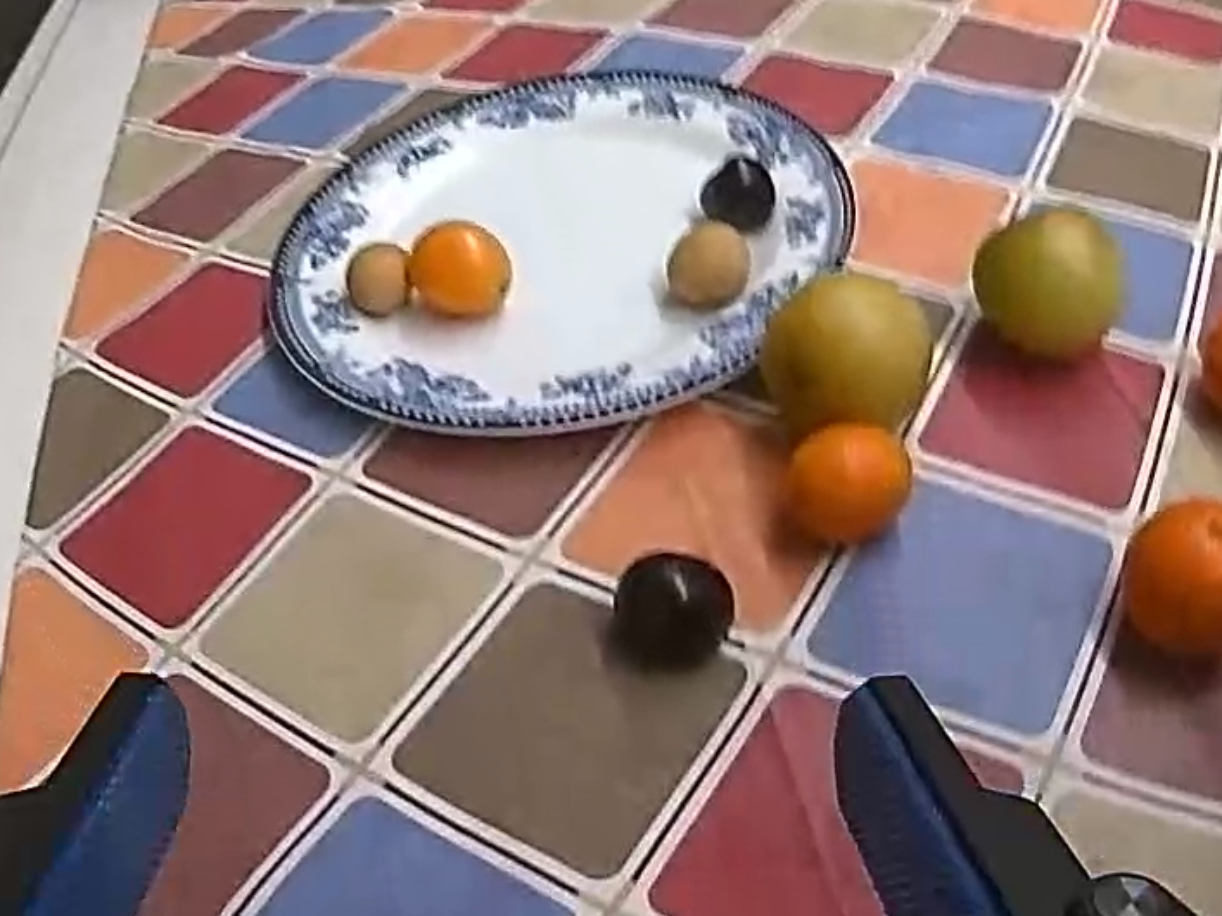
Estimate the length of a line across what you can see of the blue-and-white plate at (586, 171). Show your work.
Real span ≈ 21.6 cm
Edges: (269, 303), (854, 205)
Span in the image = √((854 - 269)² + (303 - 205)²) = 593 px
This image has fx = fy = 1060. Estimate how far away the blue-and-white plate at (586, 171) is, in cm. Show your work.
Distance = focal length × real span / span in the image = 1060 × 21.6 / 593 = 38.6 cm
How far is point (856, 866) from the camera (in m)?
0.215
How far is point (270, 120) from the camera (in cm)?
53.5
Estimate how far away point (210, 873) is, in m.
0.243
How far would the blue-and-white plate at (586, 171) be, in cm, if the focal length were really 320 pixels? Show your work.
Distance = focal length × real span / span in the image = 320 × 21.6 / 593 = 11.7 cm
